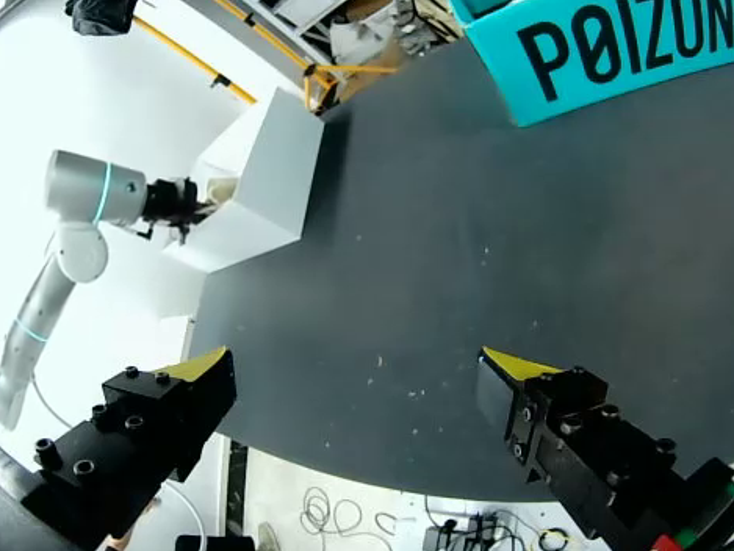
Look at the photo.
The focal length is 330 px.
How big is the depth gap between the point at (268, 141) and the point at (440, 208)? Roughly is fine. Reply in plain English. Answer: The distance from the camera to the point at (268, 141) minus the distance to the point at (440, 208) comes out to 14 centimeters.
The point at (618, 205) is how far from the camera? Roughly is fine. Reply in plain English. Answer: The distance between the lens and the point at (618, 205) is 24 centimeters.
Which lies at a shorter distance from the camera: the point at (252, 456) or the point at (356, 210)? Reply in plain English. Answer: Checking the point at (252, 456) against the point at (356, 210), the one with less depth is the point at (356, 210).
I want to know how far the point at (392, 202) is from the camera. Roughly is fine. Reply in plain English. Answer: The z-distance from the camera to the point at (392, 202) is 45 centimeters.
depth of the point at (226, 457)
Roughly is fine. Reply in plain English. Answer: Measured from the camera, the point at (226, 457) is 154 centimeters away.
